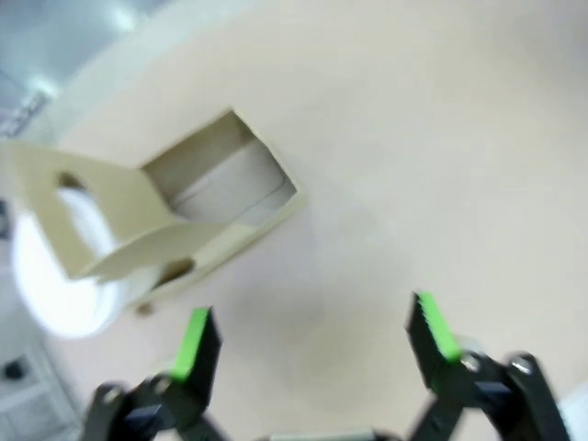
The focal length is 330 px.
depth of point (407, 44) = 310 millimeters
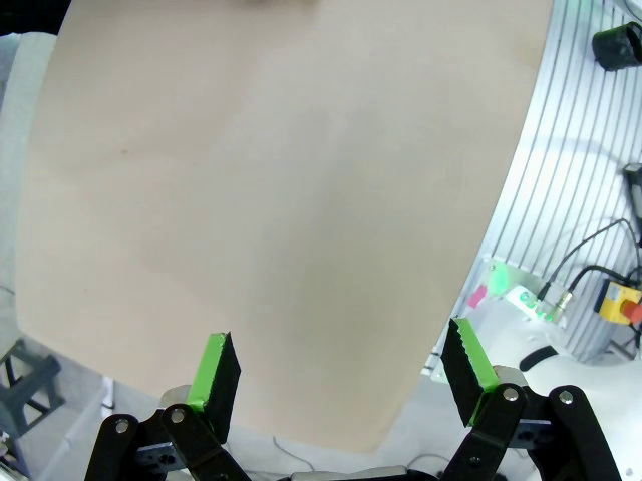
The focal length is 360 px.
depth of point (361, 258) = 412 millimeters
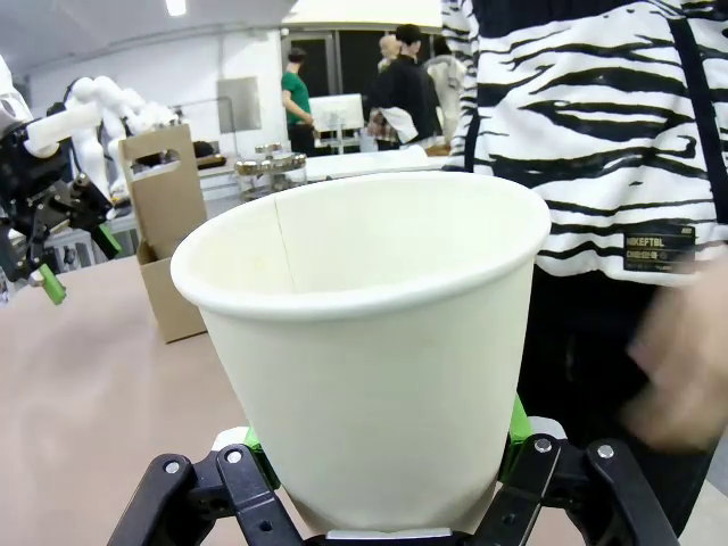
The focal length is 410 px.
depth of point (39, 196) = 309 millimeters
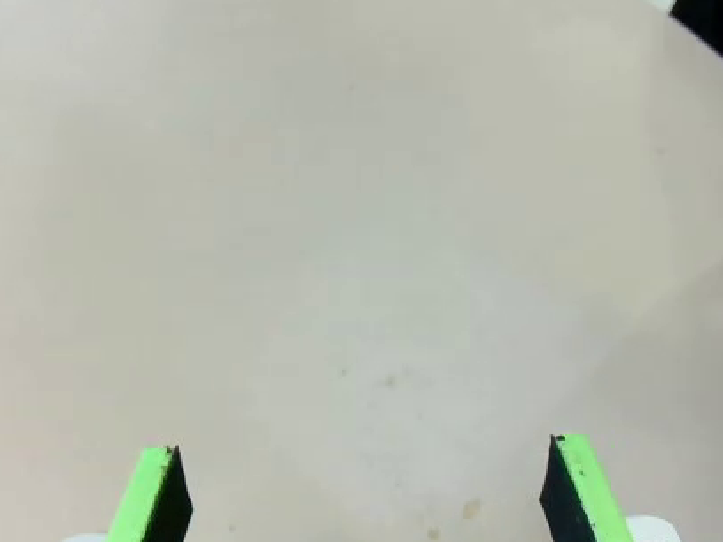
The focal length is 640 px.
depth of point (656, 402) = 307 millimeters
